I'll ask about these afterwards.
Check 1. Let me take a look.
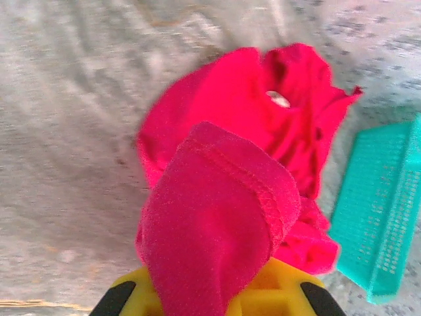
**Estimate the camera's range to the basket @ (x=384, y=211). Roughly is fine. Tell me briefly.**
It's roughly 442 mm from the lens.

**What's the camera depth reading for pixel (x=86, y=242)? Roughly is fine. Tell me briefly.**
It's 205 mm away.

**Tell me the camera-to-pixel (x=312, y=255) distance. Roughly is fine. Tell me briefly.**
The camera is 319 mm from pixel (x=312, y=255).

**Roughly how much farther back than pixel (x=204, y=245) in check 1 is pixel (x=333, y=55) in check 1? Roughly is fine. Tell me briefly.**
Around 375 mm, I think.

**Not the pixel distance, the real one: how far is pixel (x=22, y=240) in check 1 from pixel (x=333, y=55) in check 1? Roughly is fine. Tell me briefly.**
They're about 487 mm apart.

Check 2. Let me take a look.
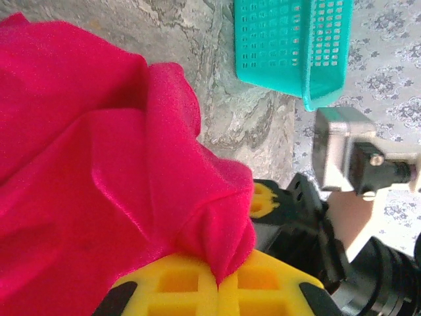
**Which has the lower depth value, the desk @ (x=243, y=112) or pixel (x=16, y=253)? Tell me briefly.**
Pretty sure it's pixel (x=16, y=253).

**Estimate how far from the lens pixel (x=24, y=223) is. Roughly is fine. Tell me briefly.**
The camera is 145 mm from pixel (x=24, y=223).

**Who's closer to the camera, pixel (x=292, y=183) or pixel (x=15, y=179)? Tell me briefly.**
Pixel (x=15, y=179) is closer to the camera.

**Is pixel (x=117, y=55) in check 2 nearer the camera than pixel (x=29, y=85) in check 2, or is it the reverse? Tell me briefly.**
Pixel (x=29, y=85) in check 2, it seems.

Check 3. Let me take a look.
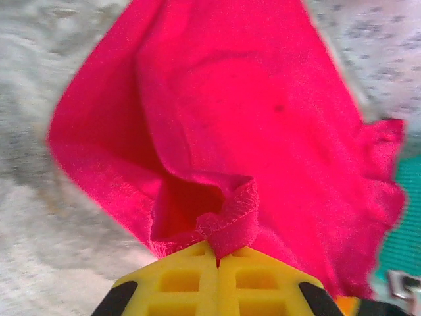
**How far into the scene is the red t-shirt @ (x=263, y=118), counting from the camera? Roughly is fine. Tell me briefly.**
About 317 mm.

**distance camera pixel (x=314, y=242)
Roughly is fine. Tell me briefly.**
About 390 mm from the camera.

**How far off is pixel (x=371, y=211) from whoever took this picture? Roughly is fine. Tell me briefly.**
The camera is 493 mm from pixel (x=371, y=211).

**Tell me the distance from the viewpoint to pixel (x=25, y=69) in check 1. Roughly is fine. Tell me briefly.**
Estimated at 163 mm.

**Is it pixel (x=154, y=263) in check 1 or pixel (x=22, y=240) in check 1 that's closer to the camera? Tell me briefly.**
It looks like pixel (x=154, y=263) in check 1 is nearer.

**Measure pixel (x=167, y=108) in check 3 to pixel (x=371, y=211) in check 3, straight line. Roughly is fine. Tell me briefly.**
It comes to 458 mm.

